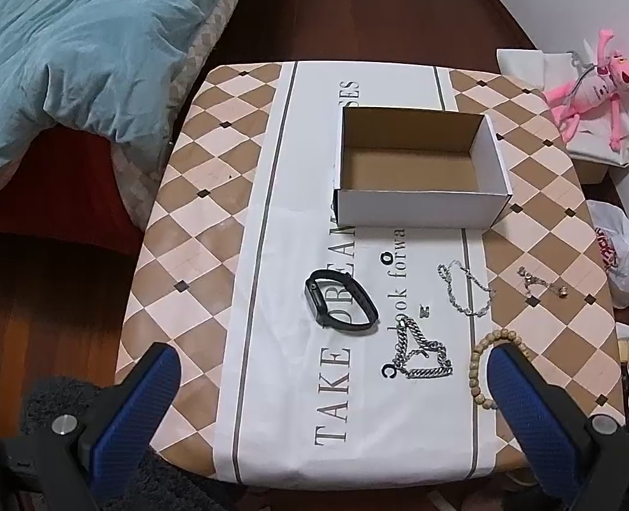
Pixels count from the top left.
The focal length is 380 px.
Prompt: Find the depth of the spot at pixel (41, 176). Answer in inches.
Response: 21.3 inches or so.

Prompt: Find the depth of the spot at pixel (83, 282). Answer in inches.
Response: 35.4 inches or so.

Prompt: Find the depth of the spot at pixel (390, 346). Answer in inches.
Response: 13.9 inches or so.

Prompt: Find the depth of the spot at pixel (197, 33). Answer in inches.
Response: 24.3 inches or so.

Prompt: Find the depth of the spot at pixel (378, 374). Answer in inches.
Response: 13.4 inches or so.

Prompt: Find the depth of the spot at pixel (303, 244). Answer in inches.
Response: 16.0 inches or so.

